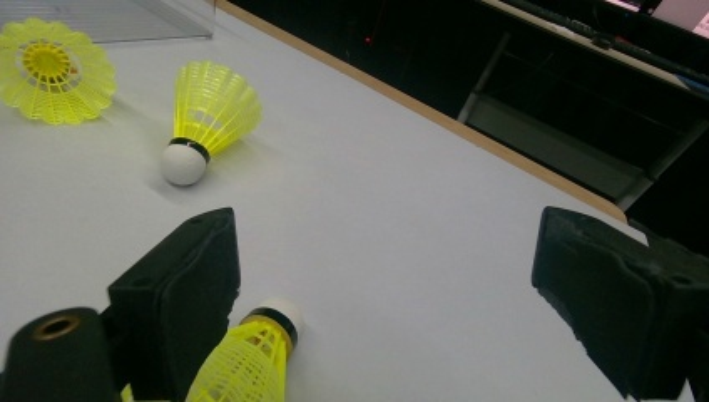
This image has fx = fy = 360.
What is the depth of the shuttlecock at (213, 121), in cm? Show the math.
Physical size: about 7.2 cm
Edge pixels: (206, 166), (224, 65)
Size in pixels = sqrt((224 - 206)^2 + (166 - 65)^2) = 103 px
Depth = focal length * physical size / size in pixels = 360 * 7.2 / 103 = 25.2 cm
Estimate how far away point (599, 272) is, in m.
0.072
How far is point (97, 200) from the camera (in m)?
0.208
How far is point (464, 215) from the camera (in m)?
0.313
